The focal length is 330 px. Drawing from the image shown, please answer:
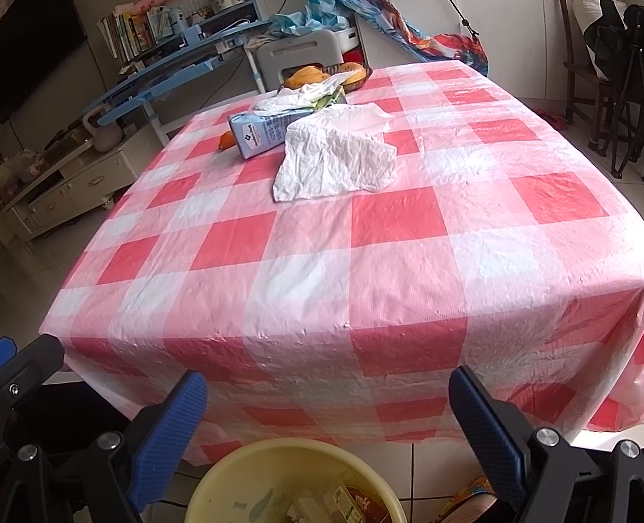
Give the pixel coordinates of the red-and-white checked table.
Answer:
(381, 248)

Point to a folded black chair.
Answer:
[638,73]

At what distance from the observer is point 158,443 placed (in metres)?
0.07

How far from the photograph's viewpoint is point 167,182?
1.141 feet

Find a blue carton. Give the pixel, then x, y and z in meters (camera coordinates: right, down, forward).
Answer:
(257, 128), at (-0.063, -0.130, 0.295)

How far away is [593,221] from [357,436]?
26.9 centimetres

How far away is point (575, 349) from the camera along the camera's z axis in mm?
155

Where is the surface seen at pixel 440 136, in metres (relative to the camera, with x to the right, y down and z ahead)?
(0.104, -0.112, 0.260)

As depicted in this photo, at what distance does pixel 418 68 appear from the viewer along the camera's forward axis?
443 mm

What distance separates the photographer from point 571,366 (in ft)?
0.56

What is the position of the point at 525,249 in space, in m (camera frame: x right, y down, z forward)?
(0.108, -0.008, 0.148)

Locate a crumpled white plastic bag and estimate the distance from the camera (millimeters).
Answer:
(336,155), 251 millimeters

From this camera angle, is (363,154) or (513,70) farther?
(513,70)

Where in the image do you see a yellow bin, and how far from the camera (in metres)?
[222, 512], 0.267 metres

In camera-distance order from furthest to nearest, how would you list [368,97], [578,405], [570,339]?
[368,97] > [578,405] > [570,339]

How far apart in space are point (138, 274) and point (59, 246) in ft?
6.55

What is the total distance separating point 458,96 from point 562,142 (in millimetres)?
156

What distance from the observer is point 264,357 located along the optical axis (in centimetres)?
16.8

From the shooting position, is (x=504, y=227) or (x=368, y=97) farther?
(x=368, y=97)

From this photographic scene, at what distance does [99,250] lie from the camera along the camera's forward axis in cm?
28.1

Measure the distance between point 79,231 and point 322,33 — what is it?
66.28 inches

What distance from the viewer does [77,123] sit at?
1261 mm
